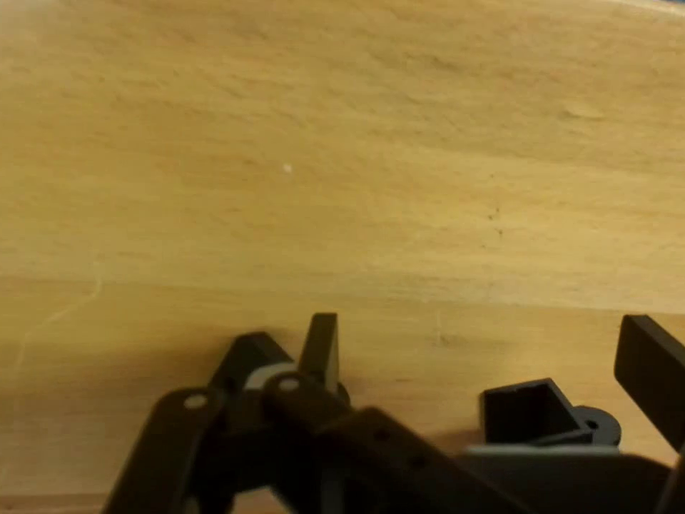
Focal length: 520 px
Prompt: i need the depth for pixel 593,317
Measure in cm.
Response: 21.4 cm

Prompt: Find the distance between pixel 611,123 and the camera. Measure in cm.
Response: 18.0 cm

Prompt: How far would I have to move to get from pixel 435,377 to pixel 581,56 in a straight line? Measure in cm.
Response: 13.3 cm

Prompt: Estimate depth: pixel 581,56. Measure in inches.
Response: 6.7 in

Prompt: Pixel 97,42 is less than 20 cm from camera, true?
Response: Yep

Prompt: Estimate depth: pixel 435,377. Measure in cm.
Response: 21.7 cm

